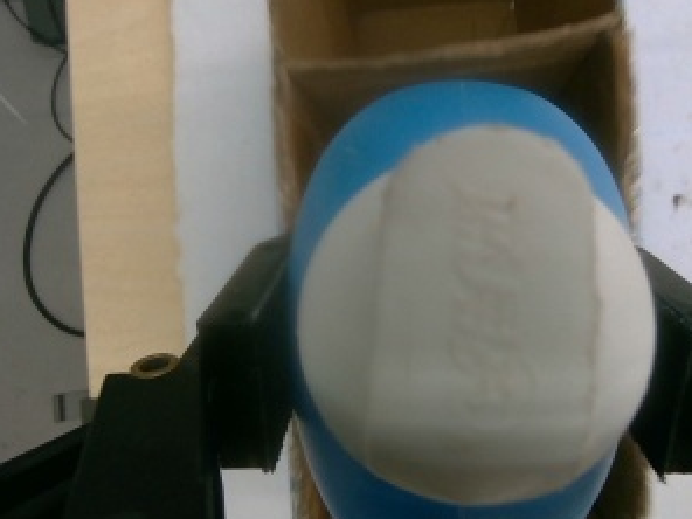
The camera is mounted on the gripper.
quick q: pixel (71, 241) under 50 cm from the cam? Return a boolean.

false

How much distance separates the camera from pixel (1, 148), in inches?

~45.9 in

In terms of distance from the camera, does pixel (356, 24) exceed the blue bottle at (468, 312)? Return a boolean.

true

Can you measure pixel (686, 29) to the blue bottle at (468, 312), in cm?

~31.3 cm

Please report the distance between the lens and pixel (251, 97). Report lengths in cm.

~33.0 cm

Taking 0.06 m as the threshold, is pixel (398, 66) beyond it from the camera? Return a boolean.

true

